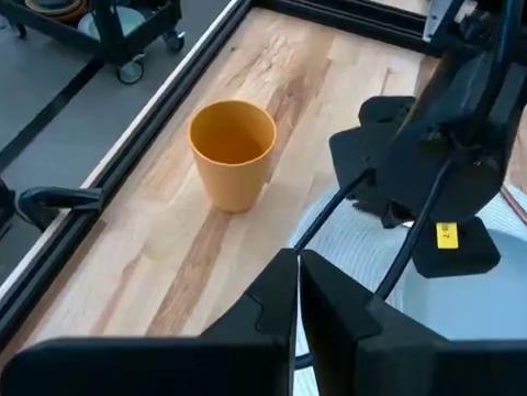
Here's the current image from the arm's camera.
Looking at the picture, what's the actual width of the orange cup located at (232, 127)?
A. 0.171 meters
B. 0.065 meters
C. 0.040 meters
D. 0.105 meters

B

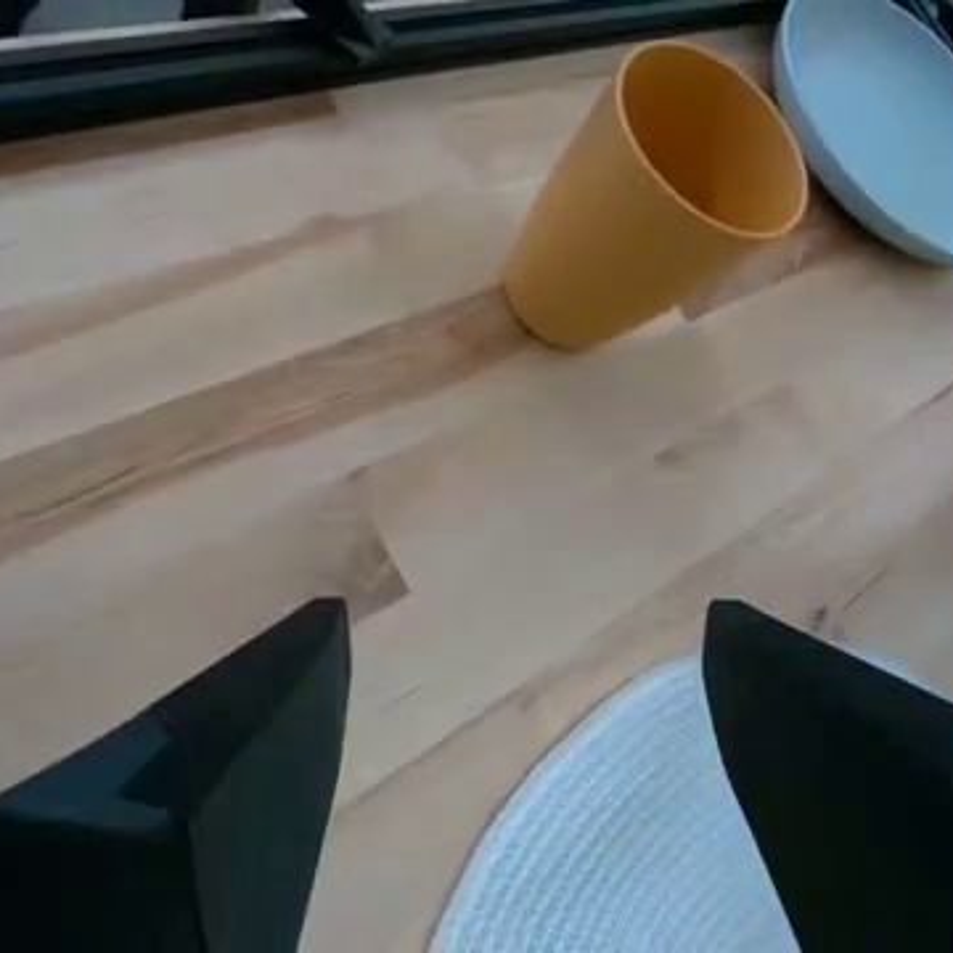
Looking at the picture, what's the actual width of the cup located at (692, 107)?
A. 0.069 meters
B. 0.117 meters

A

